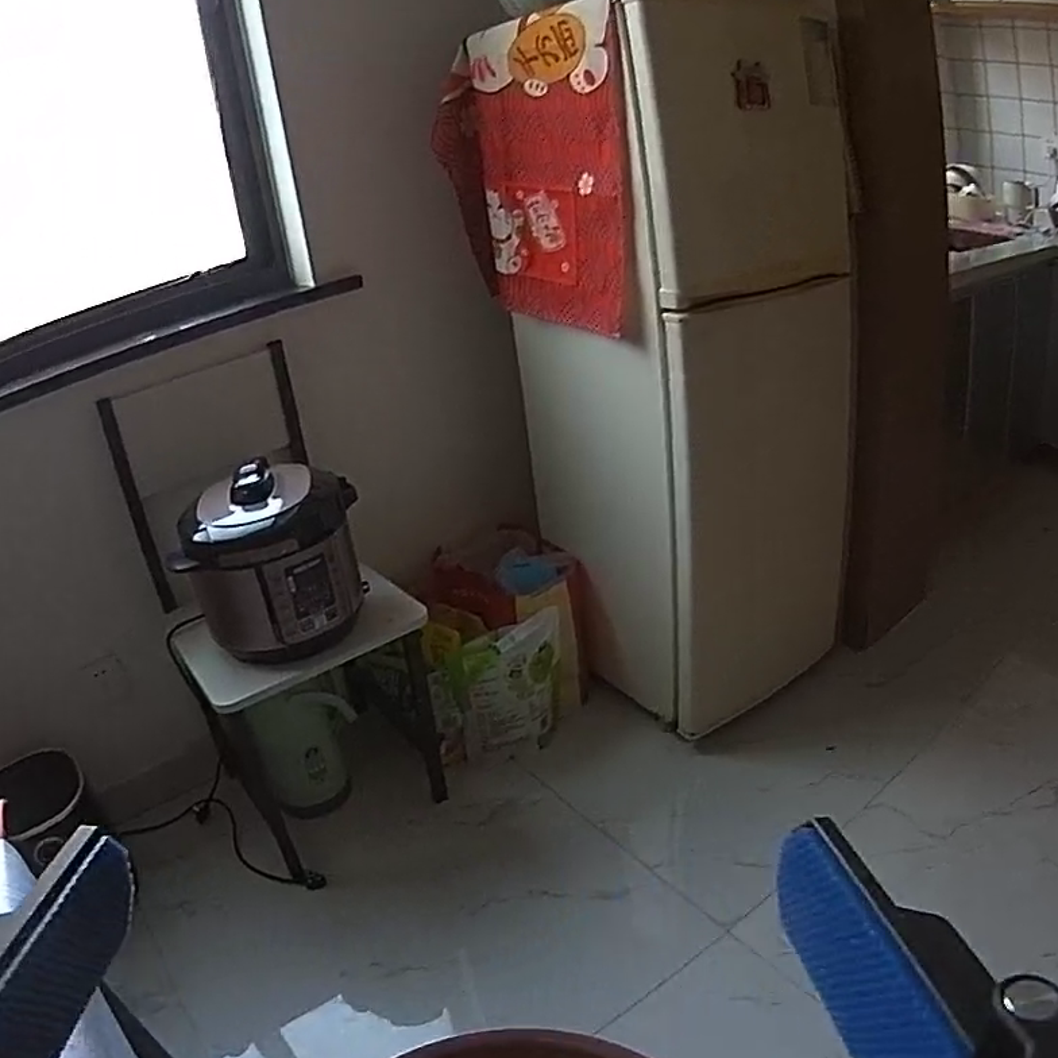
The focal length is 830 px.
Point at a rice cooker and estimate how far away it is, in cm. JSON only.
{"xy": [262, 545], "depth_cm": 118.7}
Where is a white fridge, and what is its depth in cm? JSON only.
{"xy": [690, 441], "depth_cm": 126.3}
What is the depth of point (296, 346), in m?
1.498
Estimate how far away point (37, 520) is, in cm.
134.7
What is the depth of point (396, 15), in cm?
132.2
